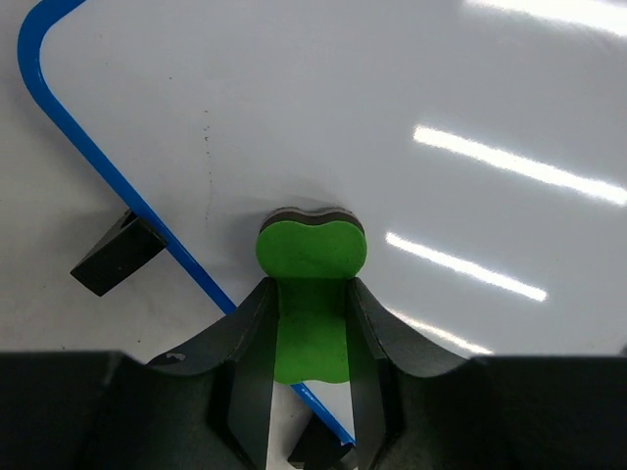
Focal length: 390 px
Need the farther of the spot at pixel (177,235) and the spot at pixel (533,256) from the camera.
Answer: the spot at pixel (533,256)
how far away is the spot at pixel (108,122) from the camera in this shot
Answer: 0.120 meters
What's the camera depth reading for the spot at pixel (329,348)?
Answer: 0.147 meters
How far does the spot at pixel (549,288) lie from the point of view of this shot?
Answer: 0.175 meters
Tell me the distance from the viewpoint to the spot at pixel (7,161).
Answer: 0.128 meters
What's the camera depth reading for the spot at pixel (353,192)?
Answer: 0.142 meters
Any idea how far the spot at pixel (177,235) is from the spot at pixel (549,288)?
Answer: 0.163 meters
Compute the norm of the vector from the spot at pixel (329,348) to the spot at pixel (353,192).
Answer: 0.060 meters
